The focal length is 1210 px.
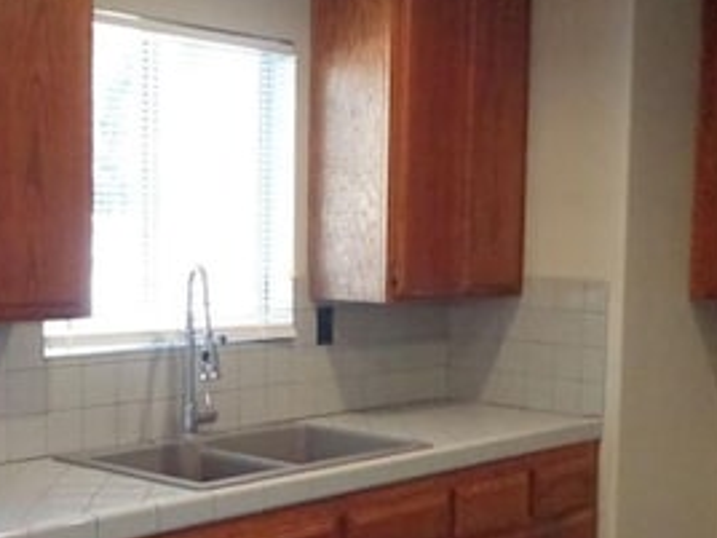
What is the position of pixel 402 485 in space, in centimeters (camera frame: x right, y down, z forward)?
(11, 56, 311)

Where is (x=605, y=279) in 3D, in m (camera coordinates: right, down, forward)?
(0.78, 0.04, 3.79)

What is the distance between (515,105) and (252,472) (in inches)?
60.1

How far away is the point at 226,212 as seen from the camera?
3496 mm

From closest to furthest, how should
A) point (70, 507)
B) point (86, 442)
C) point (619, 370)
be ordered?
point (70, 507) → point (86, 442) → point (619, 370)

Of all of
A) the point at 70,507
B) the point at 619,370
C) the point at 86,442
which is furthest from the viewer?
the point at 619,370

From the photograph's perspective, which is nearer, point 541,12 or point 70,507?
point 70,507

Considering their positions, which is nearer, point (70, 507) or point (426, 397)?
point (70, 507)

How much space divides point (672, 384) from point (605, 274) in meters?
0.50

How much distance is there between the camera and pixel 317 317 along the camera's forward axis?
373cm

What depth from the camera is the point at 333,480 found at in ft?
9.52

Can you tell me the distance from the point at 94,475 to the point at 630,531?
1858 millimetres

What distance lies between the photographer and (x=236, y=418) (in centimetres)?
347

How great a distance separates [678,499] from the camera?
4074 millimetres

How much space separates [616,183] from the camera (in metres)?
3.78

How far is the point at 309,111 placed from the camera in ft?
12.1

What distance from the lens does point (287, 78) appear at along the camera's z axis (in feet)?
12.0

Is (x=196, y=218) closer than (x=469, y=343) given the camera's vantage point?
Yes

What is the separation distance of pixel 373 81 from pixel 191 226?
0.67m

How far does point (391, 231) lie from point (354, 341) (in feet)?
1.60

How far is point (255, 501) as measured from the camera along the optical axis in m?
2.71

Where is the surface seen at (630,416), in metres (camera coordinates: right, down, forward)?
(0.86, 0.47, 3.81)

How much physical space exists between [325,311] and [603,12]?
127 centimetres
